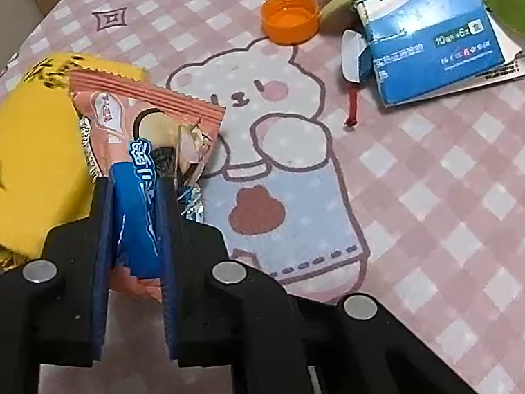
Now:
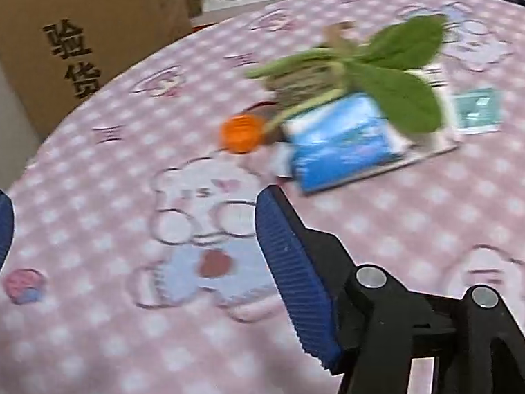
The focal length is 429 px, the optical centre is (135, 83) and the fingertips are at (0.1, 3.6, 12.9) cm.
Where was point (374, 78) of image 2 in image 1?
out of view
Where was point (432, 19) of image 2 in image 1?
out of view
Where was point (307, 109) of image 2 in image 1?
out of view
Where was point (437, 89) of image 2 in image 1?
out of view
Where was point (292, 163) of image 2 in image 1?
[368, 62]
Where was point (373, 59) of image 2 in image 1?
out of view
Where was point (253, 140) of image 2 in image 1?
[305, 27]
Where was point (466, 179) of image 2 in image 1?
out of view
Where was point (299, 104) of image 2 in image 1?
out of view
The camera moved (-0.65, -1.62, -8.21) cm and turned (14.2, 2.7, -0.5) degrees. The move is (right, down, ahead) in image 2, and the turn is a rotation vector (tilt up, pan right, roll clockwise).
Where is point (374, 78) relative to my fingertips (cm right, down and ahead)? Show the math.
Match in image 1: out of view, so can't triangulate
Depth ≈ 22.8 cm
Right of the camera ≈ 14.4 cm
Down from the camera ≈ -0.3 cm
From the fingertips = (right, down, depth) - fingertips = (14.4, -0.3, 22.8) - (0.1, 3.6, 12.9) = (14.3, -3.9, 9.9) cm
Is that point where the fingertips would close? no
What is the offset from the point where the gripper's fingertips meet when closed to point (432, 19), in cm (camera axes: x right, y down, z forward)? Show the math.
Match in image 1: out of view, so can't triangulate
Depth ≈ 22.2 cm
Right of the camera ≈ 18.9 cm
Down from the camera ≈ -4.0 cm
From the fingertips = (right, down, depth) - fingertips = (18.9, -4.0, 22.2) - (0.1, 3.6, 12.9) = (18.8, -7.6, 9.3) cm
Is that point where the fingertips would close? no
